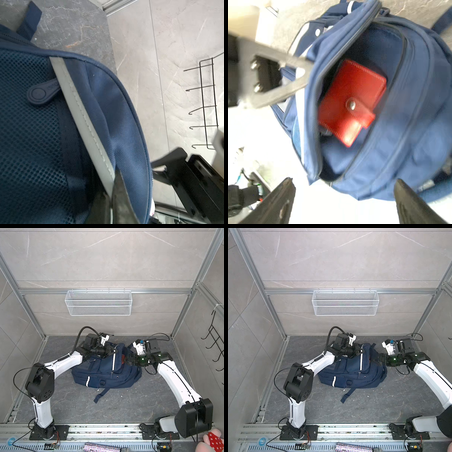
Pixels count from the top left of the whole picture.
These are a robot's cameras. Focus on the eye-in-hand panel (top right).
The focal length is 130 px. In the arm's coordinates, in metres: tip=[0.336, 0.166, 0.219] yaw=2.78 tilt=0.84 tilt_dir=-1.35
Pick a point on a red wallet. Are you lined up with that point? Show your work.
Red wallet: pixel (352, 101)
Going straight down, the gripper lands at: (369, 168)
Error right in the image: about -0.006 m
Error up in the image: about 0.068 m
Image right, in the arm's axes = (cos(yaw), sin(yaw)) = (cos(2.78), sin(2.78)) = (-0.935, 0.354)
Image up, in the arm's axes = (-sin(yaw), cos(yaw)) = (-0.354, -0.935)
Move = error right * image right + error up * image up = -0.006 * (-0.935, 0.354) + 0.068 * (-0.354, -0.935) = (-0.018, -0.066) m
Goal = tip + move = (0.336, 0.166) + (-0.018, -0.066) = (0.318, 0.100) m
Distance to move = sqrt((-0.018)^2 + (-0.066)^2) = 0.068 m
Lined up (within 0.02 m)? 0.068 >= 0.02, so no
